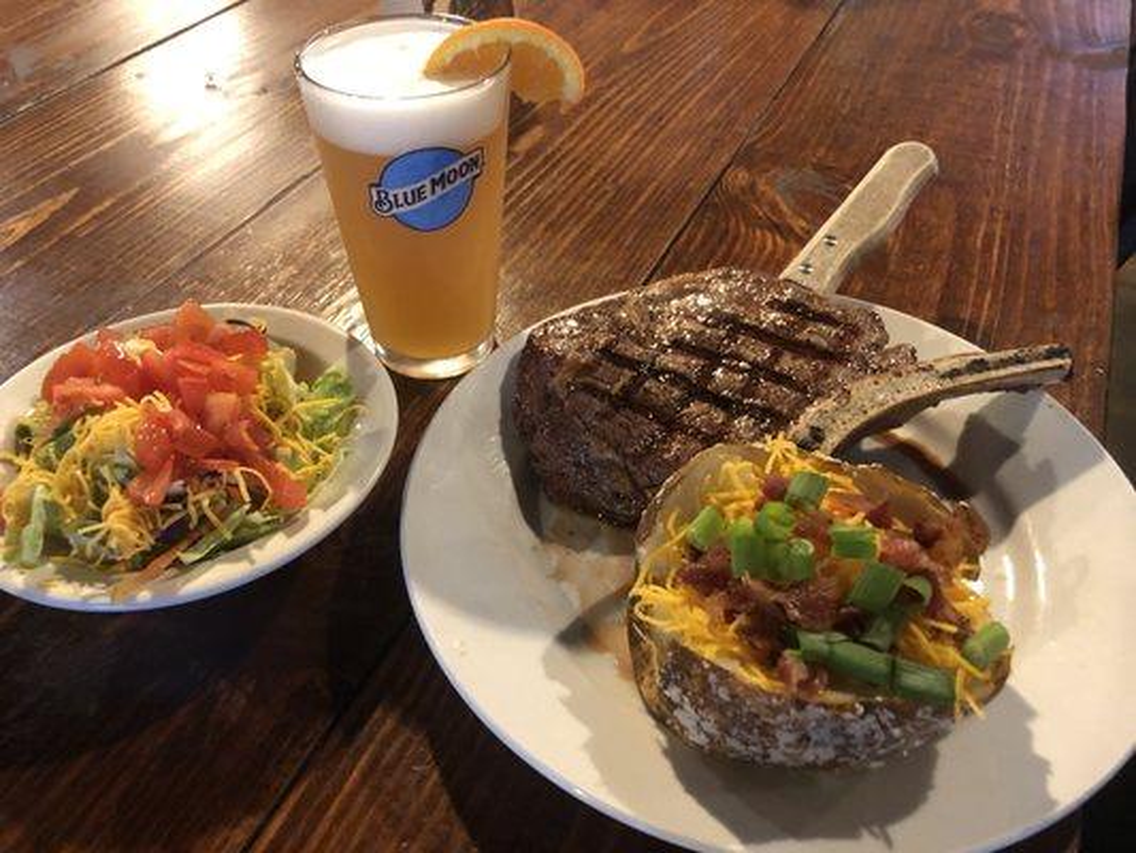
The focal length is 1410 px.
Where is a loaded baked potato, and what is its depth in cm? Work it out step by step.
Location: (810, 610)
Edge pixels: (640, 572), (1007, 649)
Span in pixels = √((1007 - 640)² + (649 - 572)²) = 375 px
Real span ≈ 11.8 cm
Distance = focal length · real span / span in pixels = 1410 · 11.8 / 375 = 44.4 cm
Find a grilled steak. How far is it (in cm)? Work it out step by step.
Location: (680, 380)
Edge pixels: (518, 431), (877, 316)
Span in pixels = √((877 - 518)² + (431 - 316)²) = 377 px
Real span ≈ 14.9 cm
Distance = focal length · real span / span in pixels = 1410 · 14.9 / 377 = 55.7 cm
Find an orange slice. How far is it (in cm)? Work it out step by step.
Location: (525, 52)
Edge pixels: (437, 45), (582, 73)
Span in pixels = √((582 - 437)² + (73 - 45)²) = 148 px
Real span ≈ 6.0 cm
Distance = focal length · real span / span in pixels = 1410 · 6.0 / 148 = 57.2 cm
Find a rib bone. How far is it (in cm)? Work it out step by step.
Location: (923, 393)
Edge pixels: (789, 429), (1068, 350)
Span in pixels = √((1068 - 789)² + (429 - 350)²) = 290 px
Real span ≈ 11.0 cm
Distance = focal length · real span / span in pixels = 1410 · 11.0 / 290 = 53.5 cm
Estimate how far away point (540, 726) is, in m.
0.458
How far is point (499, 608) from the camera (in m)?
0.496
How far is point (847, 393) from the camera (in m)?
0.539
